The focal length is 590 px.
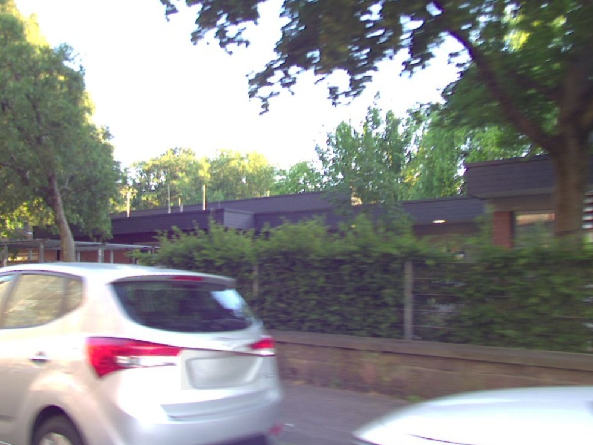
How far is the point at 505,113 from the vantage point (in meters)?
8.74

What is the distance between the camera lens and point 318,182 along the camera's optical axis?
182 ft

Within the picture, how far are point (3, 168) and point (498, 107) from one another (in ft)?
40.2

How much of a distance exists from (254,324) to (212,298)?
14.9 inches

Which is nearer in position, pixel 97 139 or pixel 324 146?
pixel 97 139

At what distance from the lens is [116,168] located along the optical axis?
55.3ft

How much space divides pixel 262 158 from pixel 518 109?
203ft

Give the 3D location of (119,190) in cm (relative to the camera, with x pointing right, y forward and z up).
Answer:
(-452, 1479, 80)

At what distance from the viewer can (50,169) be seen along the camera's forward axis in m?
14.1

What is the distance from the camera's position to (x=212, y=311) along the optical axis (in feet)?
12.5

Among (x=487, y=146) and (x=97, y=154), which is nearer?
(x=97, y=154)

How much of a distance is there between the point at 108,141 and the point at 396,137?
34.8m

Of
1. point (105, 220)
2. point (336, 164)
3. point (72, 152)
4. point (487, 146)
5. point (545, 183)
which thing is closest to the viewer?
point (545, 183)

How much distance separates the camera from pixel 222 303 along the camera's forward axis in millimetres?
4656

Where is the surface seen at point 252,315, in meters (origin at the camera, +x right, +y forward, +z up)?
(-0.31, 4.17, -0.64)

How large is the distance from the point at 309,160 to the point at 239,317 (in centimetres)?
5925

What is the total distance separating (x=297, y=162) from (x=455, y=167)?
88.0 ft

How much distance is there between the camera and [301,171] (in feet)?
209

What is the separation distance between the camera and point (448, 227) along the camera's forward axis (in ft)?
67.9

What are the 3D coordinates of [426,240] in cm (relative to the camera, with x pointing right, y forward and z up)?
(165, 794, -23)

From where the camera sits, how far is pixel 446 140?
42695mm

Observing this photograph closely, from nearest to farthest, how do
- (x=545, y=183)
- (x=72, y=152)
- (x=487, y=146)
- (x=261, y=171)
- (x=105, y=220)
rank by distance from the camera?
1. (x=545, y=183)
2. (x=72, y=152)
3. (x=105, y=220)
4. (x=487, y=146)
5. (x=261, y=171)

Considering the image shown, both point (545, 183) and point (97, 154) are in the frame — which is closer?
point (545, 183)
